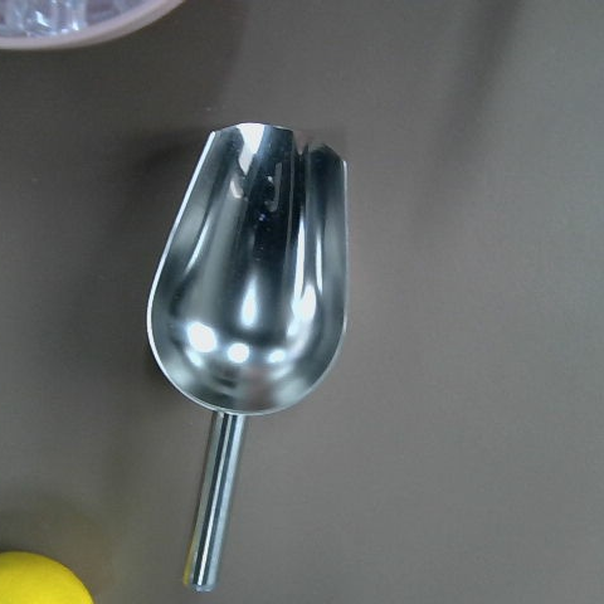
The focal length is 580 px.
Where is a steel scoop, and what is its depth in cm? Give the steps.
Pixel: (248, 298)
Edge pixels: (149, 329), (316, 384)
Apparent span = sqrt((316 - 149)^2 + (384 - 329)^2) = 176 px
True span: about 8.7 cm
Distance from the camera = focal length * true span / apparent span = 580 * 8.7 / 176 = 28.7 cm
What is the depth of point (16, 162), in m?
0.306
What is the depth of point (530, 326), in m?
0.334
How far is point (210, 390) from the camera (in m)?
0.290
